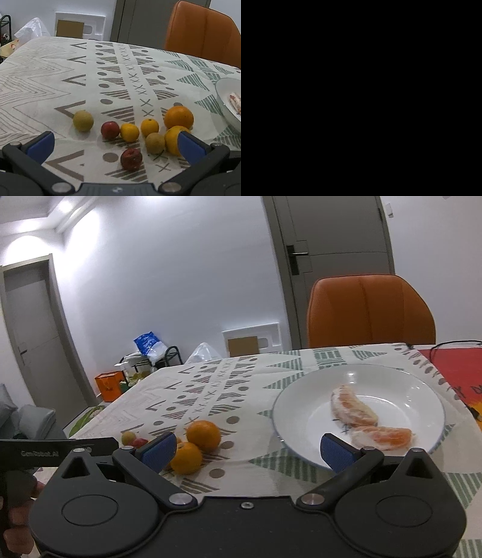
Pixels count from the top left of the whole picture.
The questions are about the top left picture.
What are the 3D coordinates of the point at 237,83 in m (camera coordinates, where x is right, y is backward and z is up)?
(0.270, -0.371, 0.030)

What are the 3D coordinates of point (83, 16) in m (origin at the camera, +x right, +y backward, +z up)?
(-0.320, -1.502, 0.709)

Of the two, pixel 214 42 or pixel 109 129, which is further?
pixel 214 42

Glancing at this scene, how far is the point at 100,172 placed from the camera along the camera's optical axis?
0.631 feet

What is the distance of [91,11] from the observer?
1.505 m

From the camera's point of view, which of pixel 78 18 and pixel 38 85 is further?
pixel 78 18

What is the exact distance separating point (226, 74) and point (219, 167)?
1.576 ft

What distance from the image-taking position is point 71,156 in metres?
0.200

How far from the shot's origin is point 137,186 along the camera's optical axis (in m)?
0.062

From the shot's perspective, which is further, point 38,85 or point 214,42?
point 214,42

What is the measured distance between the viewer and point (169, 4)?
4.931 ft

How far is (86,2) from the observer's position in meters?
1.456

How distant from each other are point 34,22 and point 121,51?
49.22 inches

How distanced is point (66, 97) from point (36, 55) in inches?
6.89

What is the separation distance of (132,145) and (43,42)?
0.355m

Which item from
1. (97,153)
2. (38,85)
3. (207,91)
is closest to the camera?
(97,153)

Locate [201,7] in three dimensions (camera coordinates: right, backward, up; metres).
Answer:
(0.381, -0.747, 0.416)

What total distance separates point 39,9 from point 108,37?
698mm

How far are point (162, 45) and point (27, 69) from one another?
5.204 feet

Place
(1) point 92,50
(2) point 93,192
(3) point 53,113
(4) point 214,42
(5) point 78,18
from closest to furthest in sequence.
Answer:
(2) point 93,192
(3) point 53,113
(1) point 92,50
(4) point 214,42
(5) point 78,18

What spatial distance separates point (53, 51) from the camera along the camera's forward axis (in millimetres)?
405

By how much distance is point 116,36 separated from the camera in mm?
1656

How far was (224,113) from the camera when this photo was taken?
291 millimetres
